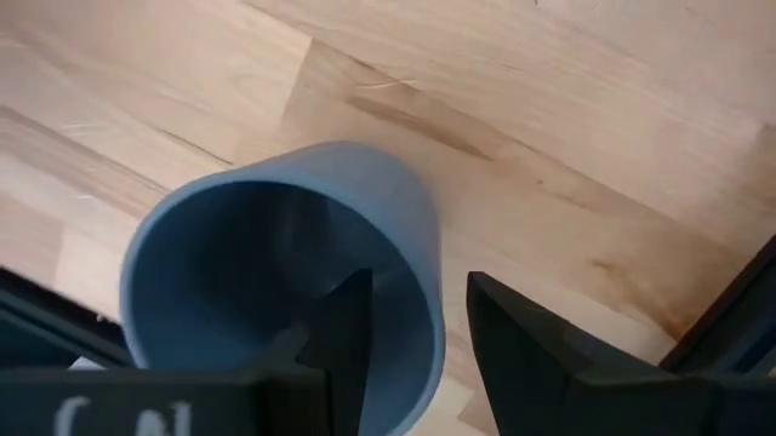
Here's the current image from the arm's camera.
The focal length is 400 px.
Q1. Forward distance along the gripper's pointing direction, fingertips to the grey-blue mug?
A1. Around 7.0 centimetres

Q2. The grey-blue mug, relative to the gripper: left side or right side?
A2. Left

